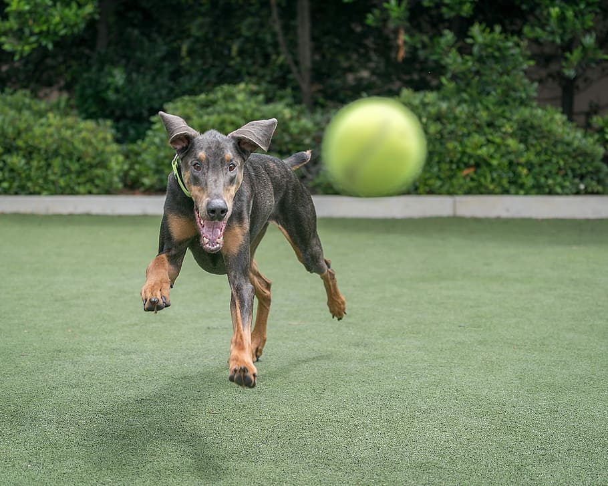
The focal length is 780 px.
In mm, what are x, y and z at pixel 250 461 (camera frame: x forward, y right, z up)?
(2873, -198, -805)

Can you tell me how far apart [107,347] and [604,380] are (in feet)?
8.78

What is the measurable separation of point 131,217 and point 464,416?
780 centimetres

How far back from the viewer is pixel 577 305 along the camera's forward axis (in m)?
5.55

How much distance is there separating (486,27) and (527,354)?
877cm

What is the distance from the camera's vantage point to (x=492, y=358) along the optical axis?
428 centimetres

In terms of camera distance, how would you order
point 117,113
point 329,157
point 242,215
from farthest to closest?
point 117,113
point 329,157
point 242,215

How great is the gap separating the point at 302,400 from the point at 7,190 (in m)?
8.72

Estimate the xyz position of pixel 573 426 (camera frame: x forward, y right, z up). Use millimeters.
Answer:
(3211, 1110, -754)

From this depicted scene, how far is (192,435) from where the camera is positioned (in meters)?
3.15

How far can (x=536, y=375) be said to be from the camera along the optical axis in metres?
3.96

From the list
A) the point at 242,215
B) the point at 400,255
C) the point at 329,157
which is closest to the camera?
the point at 242,215

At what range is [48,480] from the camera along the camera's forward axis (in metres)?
2.69

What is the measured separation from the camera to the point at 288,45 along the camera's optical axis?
13.0m

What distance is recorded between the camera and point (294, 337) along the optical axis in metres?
4.79

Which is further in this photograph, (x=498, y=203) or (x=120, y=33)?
(x=120, y=33)

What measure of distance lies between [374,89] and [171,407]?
1012cm

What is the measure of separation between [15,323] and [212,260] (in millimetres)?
1897

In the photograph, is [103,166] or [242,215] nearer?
[242,215]

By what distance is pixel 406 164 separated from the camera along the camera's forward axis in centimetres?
580

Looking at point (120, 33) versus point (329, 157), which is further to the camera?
point (120, 33)

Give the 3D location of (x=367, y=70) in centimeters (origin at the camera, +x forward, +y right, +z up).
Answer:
(1301, 105, 288)

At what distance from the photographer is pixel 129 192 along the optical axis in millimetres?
11719
